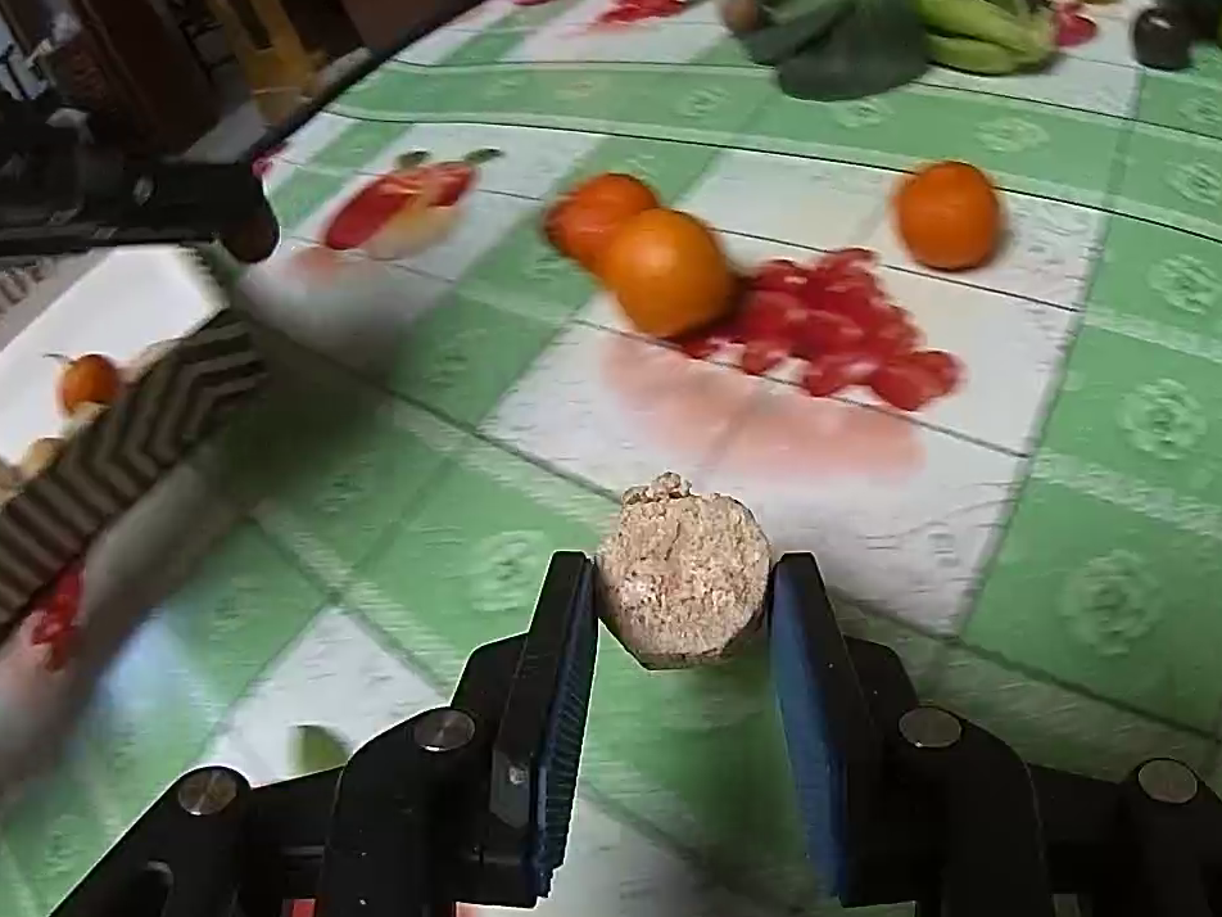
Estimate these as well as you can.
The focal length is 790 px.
> Imagine showing someone this image flipped left-to-right; which object would they see farther right, the tangerine at (x=950, y=211) or the tan crumbly puck at (x=678, y=558)?
the tan crumbly puck
> If the image's left-right axis were kept as is, which side of the tangerine at (x=950, y=211) would the tan crumbly puck at (x=678, y=558) be on: right or left?
left
